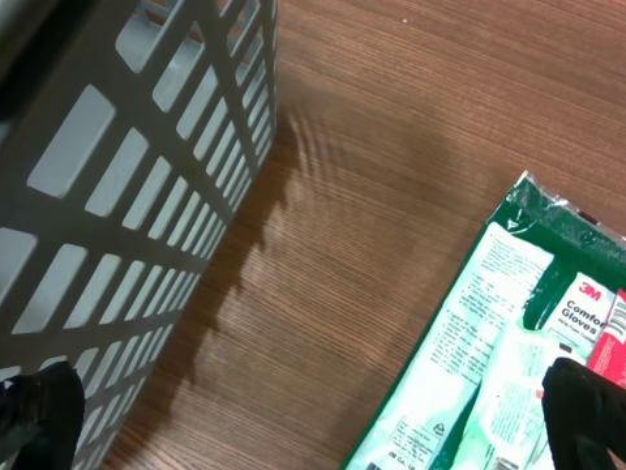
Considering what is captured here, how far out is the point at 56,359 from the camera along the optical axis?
15.7 cm

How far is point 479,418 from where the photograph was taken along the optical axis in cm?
27.7

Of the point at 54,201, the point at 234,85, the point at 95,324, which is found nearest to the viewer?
the point at 54,201

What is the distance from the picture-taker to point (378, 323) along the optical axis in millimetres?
320

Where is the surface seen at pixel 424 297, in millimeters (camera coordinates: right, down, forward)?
(86, 47, 322)

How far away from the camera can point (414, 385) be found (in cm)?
29.5

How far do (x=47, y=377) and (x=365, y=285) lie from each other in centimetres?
26.5

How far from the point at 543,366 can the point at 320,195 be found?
0.663 ft

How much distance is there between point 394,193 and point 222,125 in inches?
6.47

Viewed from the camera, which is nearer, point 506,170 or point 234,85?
point 234,85

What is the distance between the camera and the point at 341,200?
33.9cm

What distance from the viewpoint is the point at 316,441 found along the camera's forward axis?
0.306 meters

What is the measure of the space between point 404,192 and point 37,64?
280 millimetres

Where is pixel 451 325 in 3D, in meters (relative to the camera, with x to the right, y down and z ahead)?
(0.101, 0.066, 0.304)

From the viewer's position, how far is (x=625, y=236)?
0.324 meters

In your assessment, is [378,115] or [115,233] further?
[378,115]

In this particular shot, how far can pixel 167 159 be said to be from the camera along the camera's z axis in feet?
0.568

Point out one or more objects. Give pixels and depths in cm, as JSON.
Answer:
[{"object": "grey slatted basket", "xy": [60, 196], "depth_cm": 11.8}]
